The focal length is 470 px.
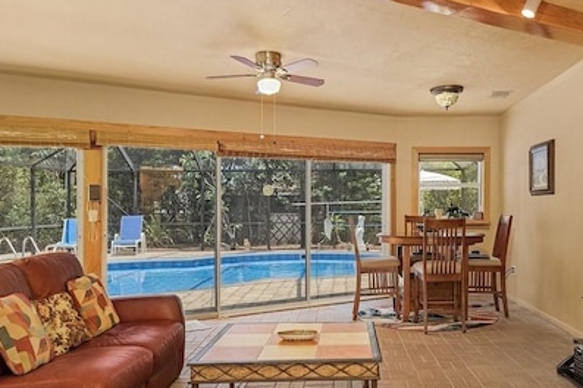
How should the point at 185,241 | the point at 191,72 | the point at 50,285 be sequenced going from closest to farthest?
the point at 50,285 → the point at 191,72 → the point at 185,241

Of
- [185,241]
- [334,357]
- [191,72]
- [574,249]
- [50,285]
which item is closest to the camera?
[334,357]

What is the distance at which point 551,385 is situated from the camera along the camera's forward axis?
9.45 feet

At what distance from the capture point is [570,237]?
13.5 feet

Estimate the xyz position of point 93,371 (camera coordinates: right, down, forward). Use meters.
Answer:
(-0.91, 0.83, 2.34)

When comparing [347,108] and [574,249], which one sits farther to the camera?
[347,108]

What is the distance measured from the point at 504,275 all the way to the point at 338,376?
3268mm

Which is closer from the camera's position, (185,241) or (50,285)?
(50,285)

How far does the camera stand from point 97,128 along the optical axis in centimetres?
516

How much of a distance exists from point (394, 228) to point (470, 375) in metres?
3.21

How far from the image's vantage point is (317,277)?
620cm

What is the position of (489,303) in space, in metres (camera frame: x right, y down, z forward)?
(2.48, 1.37, 5.56)

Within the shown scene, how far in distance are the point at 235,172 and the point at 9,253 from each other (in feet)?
8.24

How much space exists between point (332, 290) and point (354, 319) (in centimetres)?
142

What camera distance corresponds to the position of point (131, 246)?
5.77m

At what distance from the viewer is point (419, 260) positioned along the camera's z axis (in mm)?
4917

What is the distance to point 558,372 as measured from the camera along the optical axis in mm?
3068

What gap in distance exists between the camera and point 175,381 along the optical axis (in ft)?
11.1

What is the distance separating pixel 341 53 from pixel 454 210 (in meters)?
2.26

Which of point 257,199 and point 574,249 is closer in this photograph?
point 574,249

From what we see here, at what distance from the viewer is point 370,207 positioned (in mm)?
6493

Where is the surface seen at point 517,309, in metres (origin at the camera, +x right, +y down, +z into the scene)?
(2.65, 1.35, 5.17)

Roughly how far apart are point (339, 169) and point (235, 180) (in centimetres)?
138
